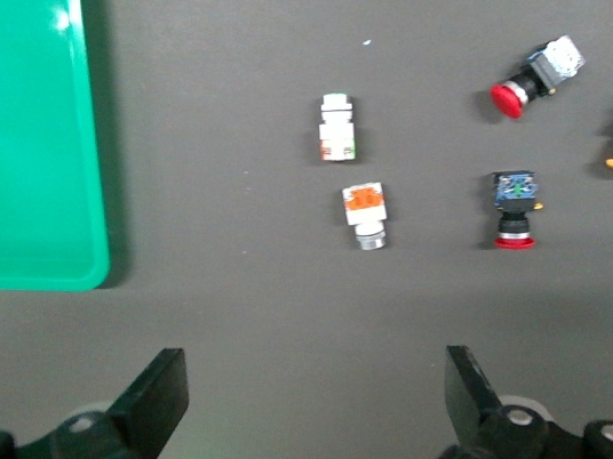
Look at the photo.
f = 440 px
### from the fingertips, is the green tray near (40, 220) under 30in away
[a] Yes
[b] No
[a]

